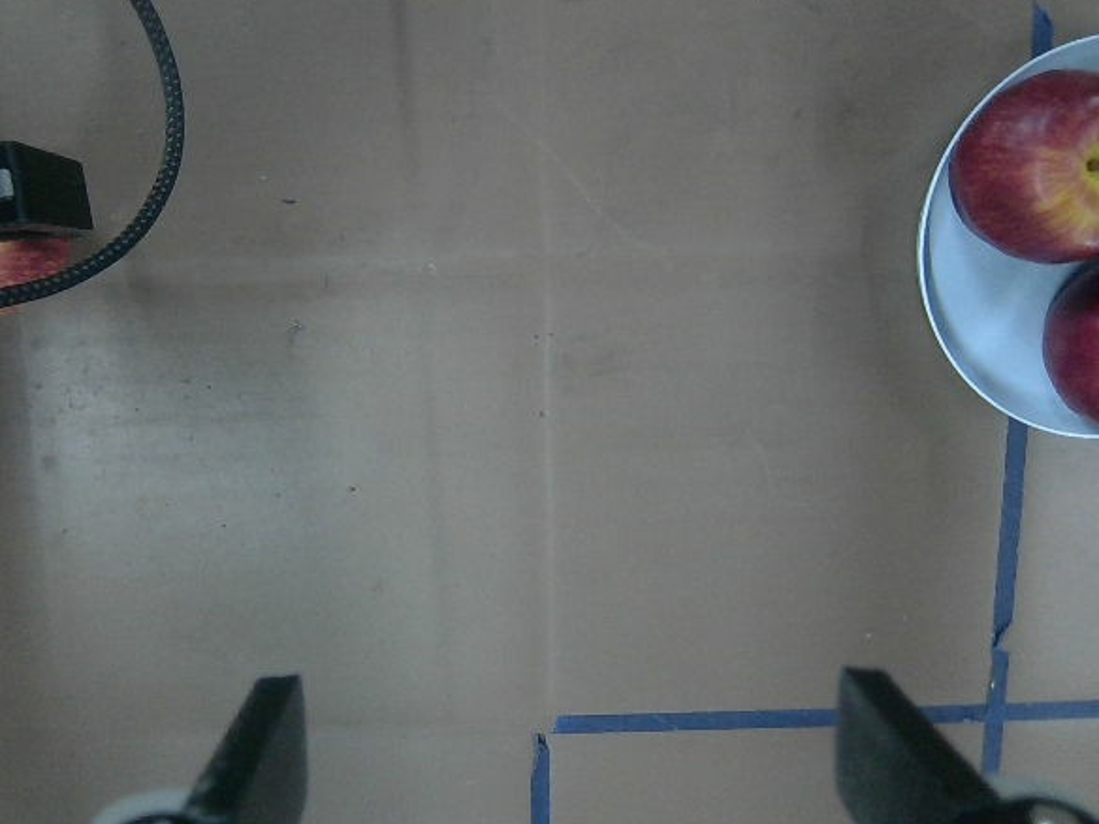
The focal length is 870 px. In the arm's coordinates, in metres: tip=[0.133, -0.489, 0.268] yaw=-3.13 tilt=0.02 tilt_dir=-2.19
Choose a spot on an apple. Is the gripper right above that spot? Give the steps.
Apple: pixel (1026, 157)
Where the gripper would land: (524, 450)
Gap right in the image ≈ 0.196 m
Gap up in the image ≈ 0.123 m
Image right, in the arm's axes = (cos(yaw), sin(yaw)) = (cos(-3.13), sin(-3.13)) = (-1.000, -0.012)
Image up, in the arm's axes = (-sin(yaw), cos(yaw)) = (0.012, -1.000)
Move = gap right * image right + gap up * image up = 0.196 * (-1.000, -0.012) + 0.123 * (0.012, -1.000) = (-0.195, -0.125) m
New position = tip + move = (0.133, -0.489) + (-0.195, -0.125) = (-0.062, -0.614) m
Distance to move = sqrt((-0.195)^2 + (-0.125)^2) = 0.232 m
Lined up (within 0.02 m)? 0.232 >= 0.02, so no
